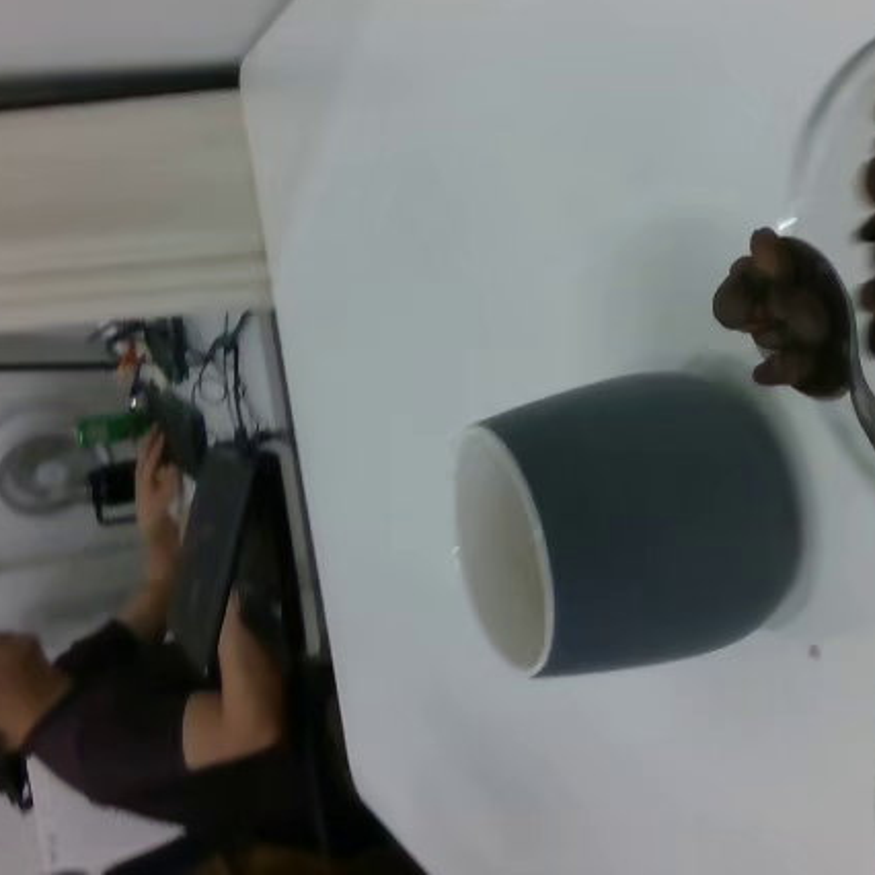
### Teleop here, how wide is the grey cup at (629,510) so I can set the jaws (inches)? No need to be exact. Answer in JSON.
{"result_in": 4}

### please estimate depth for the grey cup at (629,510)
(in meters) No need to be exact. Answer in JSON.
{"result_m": 0.35}

